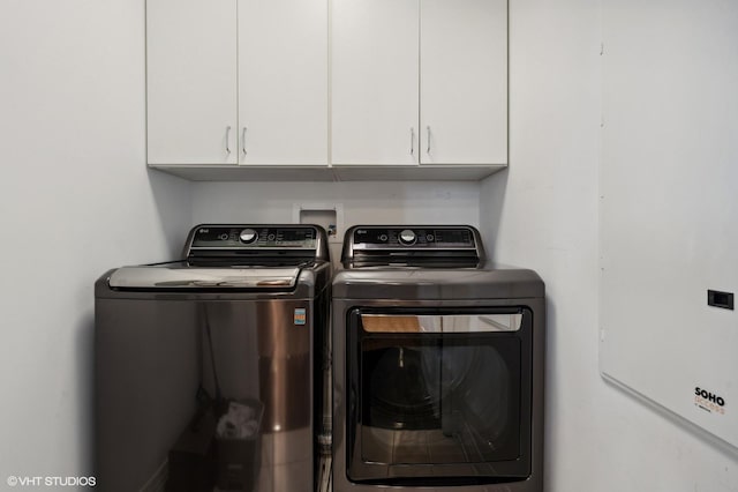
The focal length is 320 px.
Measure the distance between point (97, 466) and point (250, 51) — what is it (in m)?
1.45

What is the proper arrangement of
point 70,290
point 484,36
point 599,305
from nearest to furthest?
point 599,305, point 70,290, point 484,36

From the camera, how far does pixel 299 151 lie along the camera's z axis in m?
1.25

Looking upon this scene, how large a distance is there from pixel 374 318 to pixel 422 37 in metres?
1.06

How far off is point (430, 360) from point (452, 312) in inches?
6.4

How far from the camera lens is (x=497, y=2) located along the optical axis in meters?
1.23

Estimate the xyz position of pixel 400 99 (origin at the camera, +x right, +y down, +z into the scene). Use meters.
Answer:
(0.12, -0.56, 1.23)

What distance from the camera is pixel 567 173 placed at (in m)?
0.89

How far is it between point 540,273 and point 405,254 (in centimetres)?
52

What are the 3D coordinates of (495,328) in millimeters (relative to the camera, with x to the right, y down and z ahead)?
(381, 249, 967)

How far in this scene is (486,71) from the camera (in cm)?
124

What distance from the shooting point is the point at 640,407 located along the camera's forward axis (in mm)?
657

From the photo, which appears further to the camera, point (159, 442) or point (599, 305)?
point (159, 442)

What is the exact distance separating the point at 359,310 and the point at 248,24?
1140 mm

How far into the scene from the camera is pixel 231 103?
48.3 inches

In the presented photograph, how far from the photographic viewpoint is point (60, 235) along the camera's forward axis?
2.86ft

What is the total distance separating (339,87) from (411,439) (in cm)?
125

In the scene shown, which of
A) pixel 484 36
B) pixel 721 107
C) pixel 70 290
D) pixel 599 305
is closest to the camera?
pixel 721 107

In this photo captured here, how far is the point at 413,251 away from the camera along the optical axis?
1.36 m

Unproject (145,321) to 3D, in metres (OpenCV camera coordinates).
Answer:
(-0.64, 0.22, 0.92)

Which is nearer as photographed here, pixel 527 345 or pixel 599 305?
pixel 599 305

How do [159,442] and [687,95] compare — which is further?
[159,442]

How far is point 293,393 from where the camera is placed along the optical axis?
919mm
